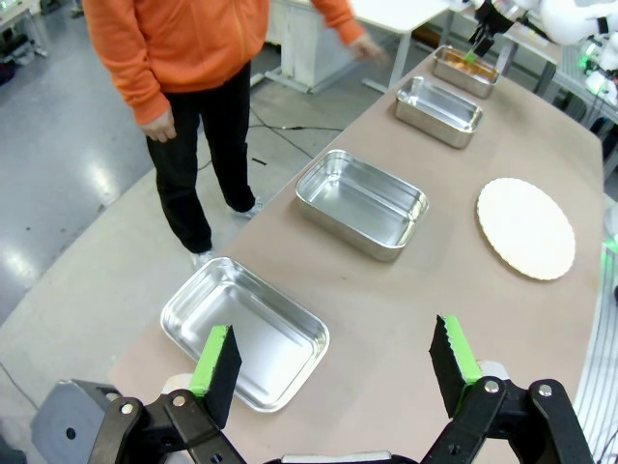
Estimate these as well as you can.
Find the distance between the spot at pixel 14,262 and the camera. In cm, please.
144 centimetres
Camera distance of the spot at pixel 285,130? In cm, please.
201 centimetres
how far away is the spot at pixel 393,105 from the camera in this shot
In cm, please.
74 centimetres
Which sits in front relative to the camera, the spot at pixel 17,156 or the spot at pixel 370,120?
The spot at pixel 370,120
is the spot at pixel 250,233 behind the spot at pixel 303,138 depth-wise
No
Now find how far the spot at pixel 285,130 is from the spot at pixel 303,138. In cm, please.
13 centimetres
